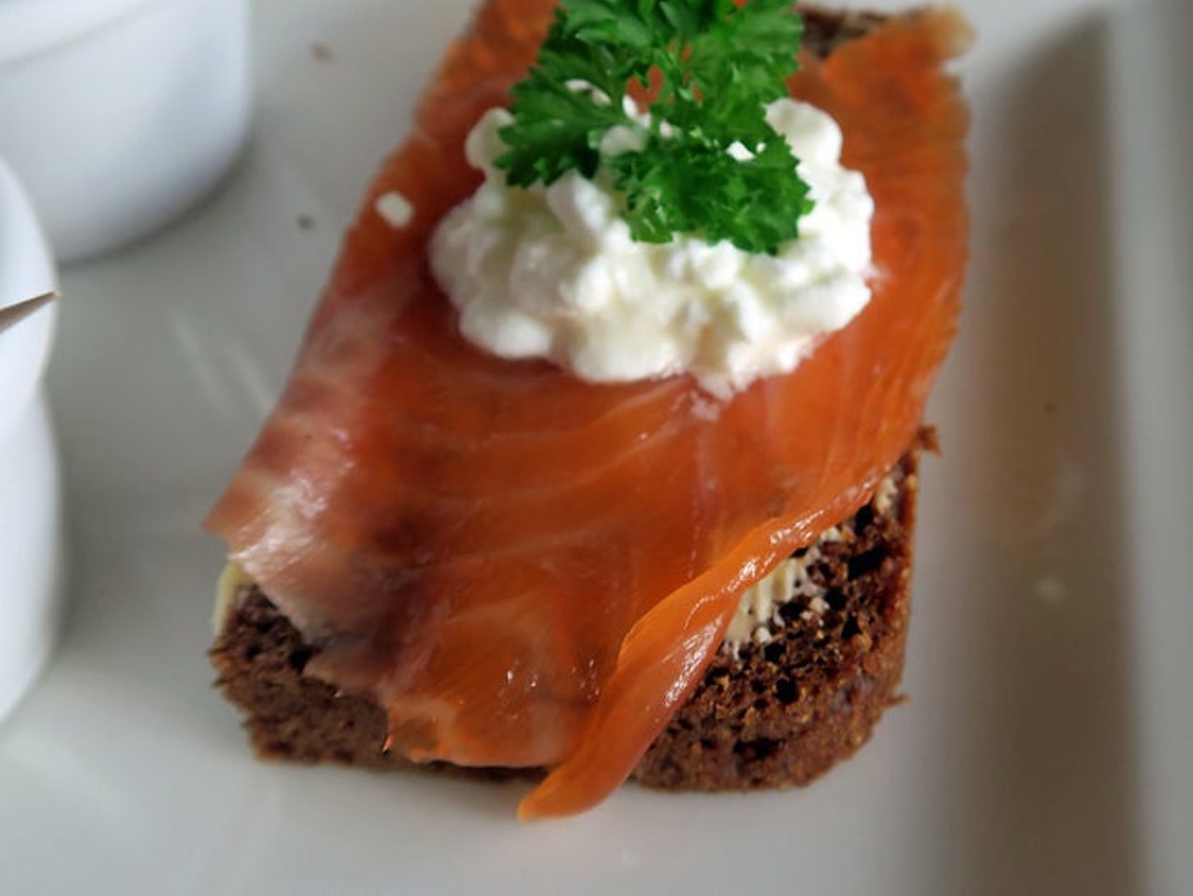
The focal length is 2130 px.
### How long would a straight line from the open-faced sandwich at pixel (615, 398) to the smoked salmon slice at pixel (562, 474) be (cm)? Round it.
1

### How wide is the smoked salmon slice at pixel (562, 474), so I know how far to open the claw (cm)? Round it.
6

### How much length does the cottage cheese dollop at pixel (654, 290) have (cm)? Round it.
5

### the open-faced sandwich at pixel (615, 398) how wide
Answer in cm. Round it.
7

